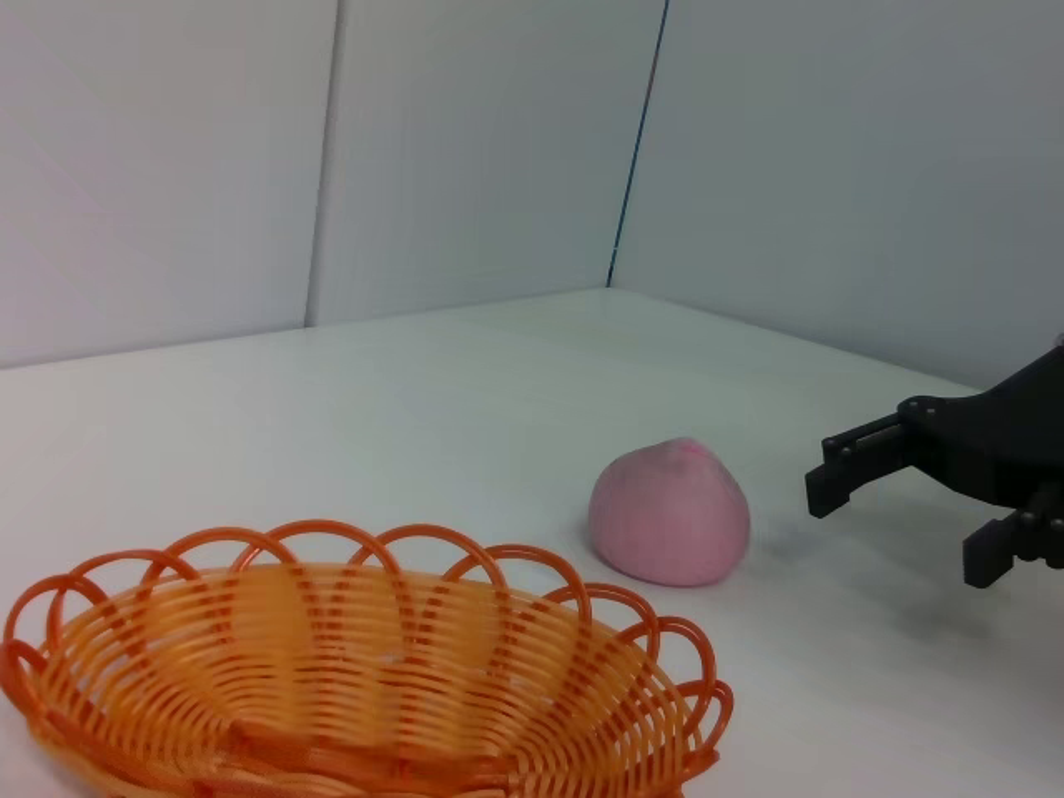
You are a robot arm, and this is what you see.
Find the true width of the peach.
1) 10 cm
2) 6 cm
2)
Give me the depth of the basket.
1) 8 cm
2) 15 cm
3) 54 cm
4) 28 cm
4)
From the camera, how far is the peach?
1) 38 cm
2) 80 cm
1)
